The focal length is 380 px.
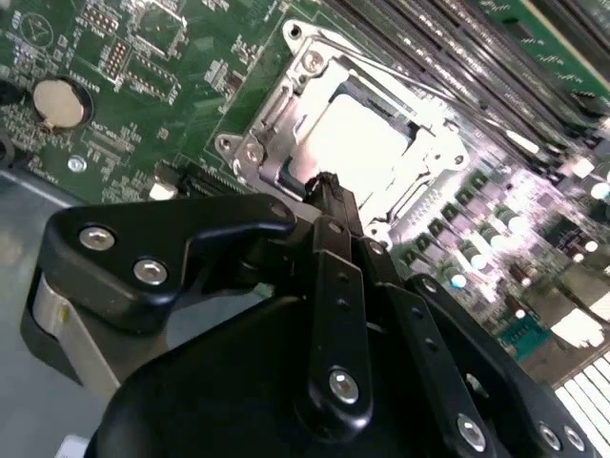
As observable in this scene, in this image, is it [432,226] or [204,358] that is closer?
[204,358]

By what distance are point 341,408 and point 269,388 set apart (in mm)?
14

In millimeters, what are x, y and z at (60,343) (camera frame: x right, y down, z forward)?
(-51, 25, 78)

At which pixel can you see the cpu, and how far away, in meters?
(368, 143), 0.167 meters

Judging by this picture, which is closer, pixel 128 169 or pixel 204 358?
pixel 204 358

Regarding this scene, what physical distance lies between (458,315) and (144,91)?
152 mm

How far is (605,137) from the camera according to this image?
0.160m

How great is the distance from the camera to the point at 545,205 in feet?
0.635

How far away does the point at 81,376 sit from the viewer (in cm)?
7.3

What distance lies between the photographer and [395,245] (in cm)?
20.1

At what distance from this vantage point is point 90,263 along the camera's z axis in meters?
0.069

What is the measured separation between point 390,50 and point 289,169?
0.215 feet

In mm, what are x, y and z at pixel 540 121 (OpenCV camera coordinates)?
(108, -48, 171)

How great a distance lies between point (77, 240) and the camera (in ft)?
0.237

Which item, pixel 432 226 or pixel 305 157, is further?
pixel 432 226

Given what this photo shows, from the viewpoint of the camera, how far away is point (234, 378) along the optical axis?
0.065 m

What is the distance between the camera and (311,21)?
15.2cm

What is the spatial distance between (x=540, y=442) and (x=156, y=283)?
0.083 m
